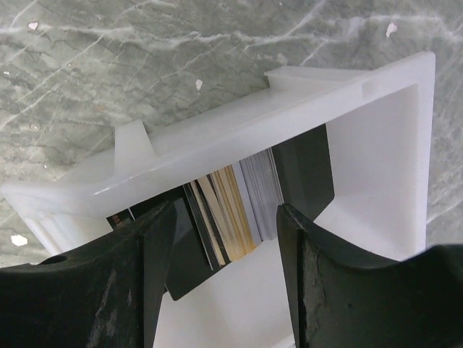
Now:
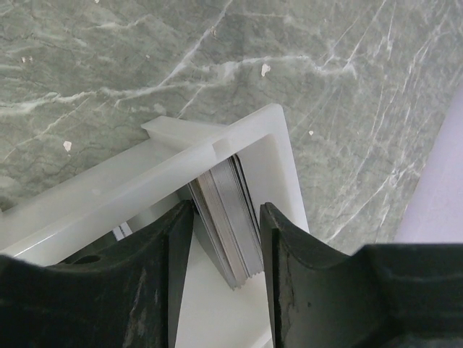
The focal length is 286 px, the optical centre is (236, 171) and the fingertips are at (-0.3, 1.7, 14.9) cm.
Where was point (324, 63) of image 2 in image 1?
[457, 28]
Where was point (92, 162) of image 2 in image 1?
[216, 103]
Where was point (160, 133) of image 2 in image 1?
[289, 77]
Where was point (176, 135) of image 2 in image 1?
[311, 78]
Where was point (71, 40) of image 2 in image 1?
out of view
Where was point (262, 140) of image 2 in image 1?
[407, 89]
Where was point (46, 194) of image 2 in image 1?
[176, 126]
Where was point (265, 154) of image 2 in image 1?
[404, 108]
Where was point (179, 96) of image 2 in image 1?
[302, 49]
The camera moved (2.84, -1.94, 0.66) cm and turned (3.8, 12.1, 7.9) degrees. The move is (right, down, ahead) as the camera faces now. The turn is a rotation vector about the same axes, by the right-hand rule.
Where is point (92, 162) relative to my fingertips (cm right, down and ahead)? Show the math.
Match in image 1: (216, 103)
Lens distortion: small
With the camera's turn undone = (216, 103) rotated by (-3.8, -12.1, -7.9) degrees = (146, 128)
Shift in x = 146 − 92 = 54 px
Pixels from centre = 146 − 236 = -90 px
Depth = (focal length × move right − pixels from centre × move ahead) ÷ shift = (286 × 2.84 − (-90) × 0.66) ÷ 54 = (812.24 − (-59.4)) ÷ 54 = 871.64 ÷ 54 = 16.1 cm
Right of the camera = (x − centre x) × depth ÷ focal length = (92 − 236) × 16.1 ÷ 286 = -8.1 cm
Down from the camera = (y − centre y) × depth ÷ focal length = (162 − 171) × 16.1 ÷ 286 = -0.5 cm
From the fingertips = (right, down, depth) − fingertips = (-8.1, -0.5, 16.1) − (-0.3, 1.7, 14.9) = (-7.8, -2.2, 1.2) cm
Would closing now pinch that exact spot? no
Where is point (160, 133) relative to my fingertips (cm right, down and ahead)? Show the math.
Match in image 1: (289, 77)
Lens distortion: small
With the camera's turn undone = (289, 77) rotated by (-3.8, -12.1, -7.9) degrees = (216, 97)
Shift in x = 216 − 160 = 56 px
Pixels from centre = 216 − 236 = -20 px
Depth = (focal length × move right − pixels from centre × move ahead) ÷ shift = (286 × 2.84 − (-20) × 0.66) ÷ 56 = (812.24 − (-13.2)) ÷ 56 = 825.44 ÷ 56 = 14.7 cm
Right of the camera = (x − centre x) × depth ÷ focal length = (160 − 236) × 14.7 ÷ 286 = -3.9 cm
Down from the camera = (y − centre y) × depth ÷ focal length = (133 − 171) × 14.7 ÷ 286 = -2.0 cm
From the fingertips = (right, down, depth) − fingertips = (-3.9, -2.0, 14.7) − (-0.3, 1.7, 14.9) = (-3.6, -3.7, -0.2) cm
Would closing now pinch that exact spot? no
